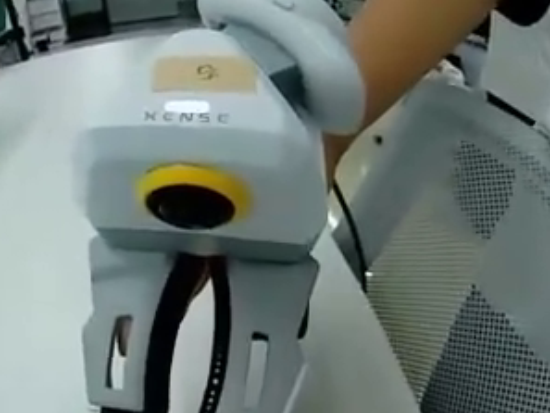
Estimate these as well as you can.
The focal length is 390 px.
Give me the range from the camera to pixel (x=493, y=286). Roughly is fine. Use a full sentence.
The distance between the lens and pixel (x=493, y=286) is 24 cm.
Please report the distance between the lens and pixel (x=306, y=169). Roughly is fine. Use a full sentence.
Looking through the camera, pixel (x=306, y=169) is about 10 cm away.
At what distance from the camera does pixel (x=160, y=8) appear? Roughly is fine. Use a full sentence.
Seen from the camera, pixel (x=160, y=8) lies at a depth of 509 cm.
